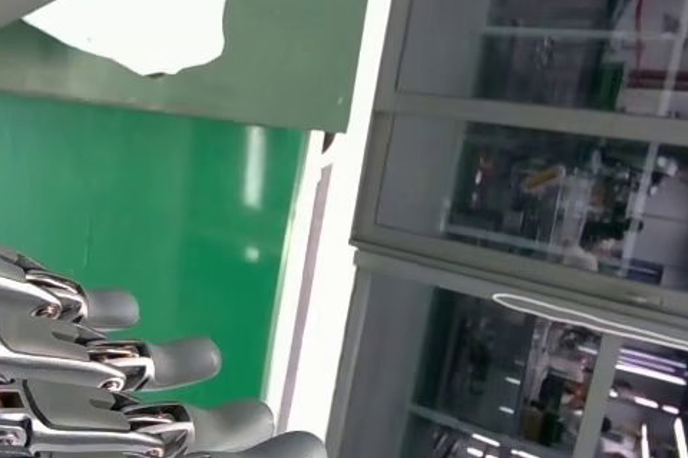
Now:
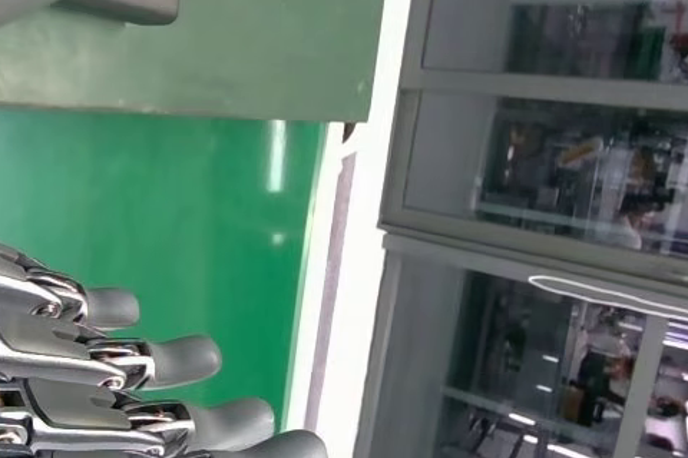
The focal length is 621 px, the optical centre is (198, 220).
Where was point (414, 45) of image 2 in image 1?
[390, 69]
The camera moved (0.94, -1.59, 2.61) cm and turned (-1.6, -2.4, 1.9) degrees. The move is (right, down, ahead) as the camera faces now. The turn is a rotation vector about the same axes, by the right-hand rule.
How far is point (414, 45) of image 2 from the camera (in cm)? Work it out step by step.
In image 1: (390, 69)
Lens distortion: small
Without the rotation = (390, 69) rotated by (1.6, 2.4, -1.9) degrees = (415, 41)
Shift in y = 41 - 45 = -4 px, too small to triangulate
Depth by eye ≈ 224.8 cm
